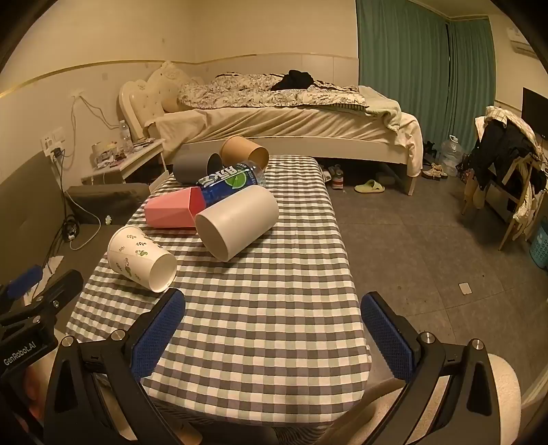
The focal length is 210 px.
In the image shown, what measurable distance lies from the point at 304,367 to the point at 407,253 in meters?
1.002

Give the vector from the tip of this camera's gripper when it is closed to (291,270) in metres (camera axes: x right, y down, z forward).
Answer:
(0.020, 0.013, 0.126)

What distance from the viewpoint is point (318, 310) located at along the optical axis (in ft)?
0.685

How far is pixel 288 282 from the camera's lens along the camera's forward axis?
9.50 inches

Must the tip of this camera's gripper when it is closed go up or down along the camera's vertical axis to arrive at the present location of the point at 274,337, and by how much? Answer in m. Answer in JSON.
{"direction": "down", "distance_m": 0.069}

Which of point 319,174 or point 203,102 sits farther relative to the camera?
point 203,102

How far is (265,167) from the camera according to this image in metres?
0.483

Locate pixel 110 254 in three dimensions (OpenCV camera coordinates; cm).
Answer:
(-20.6, 3.1, 20.7)

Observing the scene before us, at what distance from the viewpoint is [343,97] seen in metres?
1.043

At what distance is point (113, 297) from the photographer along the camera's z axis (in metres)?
0.216

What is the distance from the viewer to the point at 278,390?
0.145 meters

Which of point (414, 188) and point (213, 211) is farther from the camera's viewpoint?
point (414, 188)

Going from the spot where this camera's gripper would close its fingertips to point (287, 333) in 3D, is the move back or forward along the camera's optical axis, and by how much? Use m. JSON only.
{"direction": "forward", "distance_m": 0.062}

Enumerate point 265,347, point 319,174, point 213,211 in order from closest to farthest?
point 265,347 → point 213,211 → point 319,174

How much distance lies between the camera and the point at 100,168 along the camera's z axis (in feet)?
2.727

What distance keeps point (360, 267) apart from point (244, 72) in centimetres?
258.1

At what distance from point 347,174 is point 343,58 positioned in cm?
174.0

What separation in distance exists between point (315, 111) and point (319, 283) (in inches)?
46.46

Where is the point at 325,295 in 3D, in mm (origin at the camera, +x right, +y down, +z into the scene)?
(58, 73, 224)

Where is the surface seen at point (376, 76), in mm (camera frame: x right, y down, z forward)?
(1354, -2025, 1980)

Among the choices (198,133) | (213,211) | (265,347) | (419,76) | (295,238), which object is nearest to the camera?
(265,347)

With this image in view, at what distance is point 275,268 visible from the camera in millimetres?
259

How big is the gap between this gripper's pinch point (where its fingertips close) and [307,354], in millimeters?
96

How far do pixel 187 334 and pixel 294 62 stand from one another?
9.282 ft

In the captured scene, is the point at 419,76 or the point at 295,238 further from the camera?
the point at 419,76

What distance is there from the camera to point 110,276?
0.245m

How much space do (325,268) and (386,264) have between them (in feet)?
2.581
